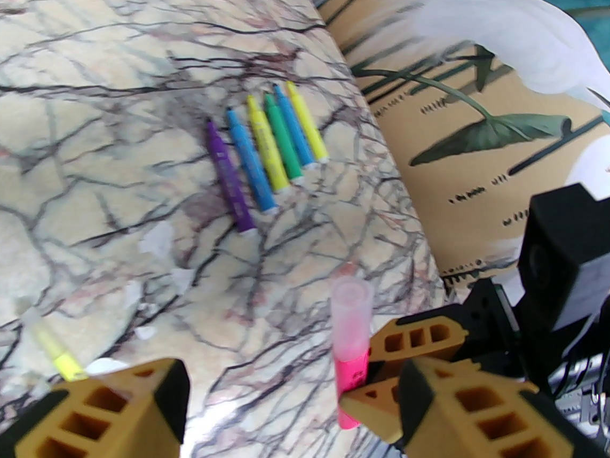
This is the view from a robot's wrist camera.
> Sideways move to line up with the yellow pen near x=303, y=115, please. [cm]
Best guess: 3.3 centimeters right.
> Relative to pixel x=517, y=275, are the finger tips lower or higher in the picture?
In the picture, the finger tips appear lower than pixel x=517, y=275.
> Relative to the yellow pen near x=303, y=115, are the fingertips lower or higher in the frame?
In the frame, the fingertips appear lower than the yellow pen near x=303, y=115.
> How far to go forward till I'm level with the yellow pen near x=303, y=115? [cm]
Approx. 39.2 centimeters.
